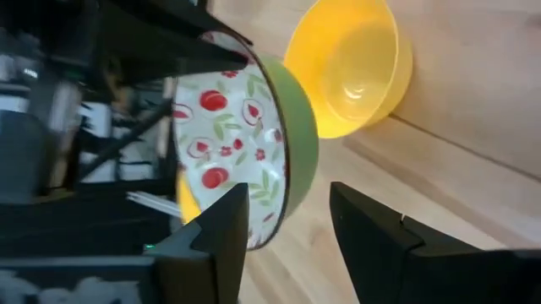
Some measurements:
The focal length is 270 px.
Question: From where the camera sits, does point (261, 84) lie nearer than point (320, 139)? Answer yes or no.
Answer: Yes.

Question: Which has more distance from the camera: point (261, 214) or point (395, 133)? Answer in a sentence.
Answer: Between point (395, 133) and point (261, 214), the more distant from the lens is point (395, 133).

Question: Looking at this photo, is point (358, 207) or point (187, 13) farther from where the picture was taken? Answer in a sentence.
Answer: In this photo, of point (358, 207) and point (187, 13), the more distant one is point (187, 13).

